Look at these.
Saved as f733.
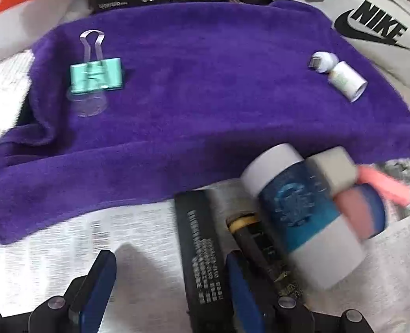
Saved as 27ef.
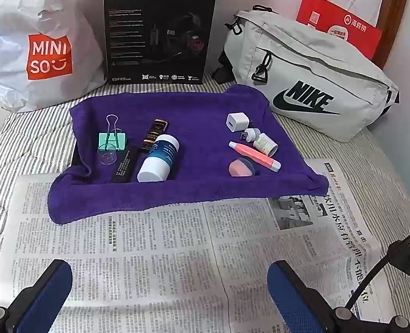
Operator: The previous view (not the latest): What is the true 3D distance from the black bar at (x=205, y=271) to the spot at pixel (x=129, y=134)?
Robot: roughly 10.1 cm
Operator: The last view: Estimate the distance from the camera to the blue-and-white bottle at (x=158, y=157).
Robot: roughly 30.5 cm
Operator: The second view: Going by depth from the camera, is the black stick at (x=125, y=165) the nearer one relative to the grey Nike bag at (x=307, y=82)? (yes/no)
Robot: yes
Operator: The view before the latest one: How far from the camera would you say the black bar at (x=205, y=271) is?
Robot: roughly 10.5 cm
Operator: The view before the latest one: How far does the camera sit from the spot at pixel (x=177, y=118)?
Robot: roughly 16.7 cm
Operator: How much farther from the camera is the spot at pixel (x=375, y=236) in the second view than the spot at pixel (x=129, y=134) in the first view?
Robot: 17.0 cm
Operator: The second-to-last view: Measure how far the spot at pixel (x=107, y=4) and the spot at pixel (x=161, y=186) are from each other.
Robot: roughly 32.6 cm
